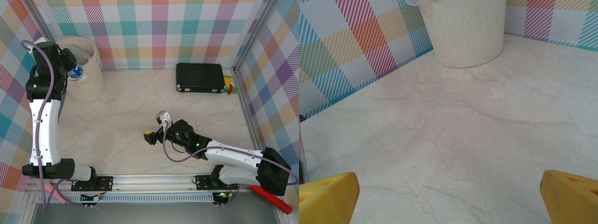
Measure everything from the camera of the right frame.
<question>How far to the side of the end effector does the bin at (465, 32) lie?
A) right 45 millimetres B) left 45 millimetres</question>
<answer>A</answer>
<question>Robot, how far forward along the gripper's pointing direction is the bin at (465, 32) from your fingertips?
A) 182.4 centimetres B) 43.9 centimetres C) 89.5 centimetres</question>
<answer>B</answer>
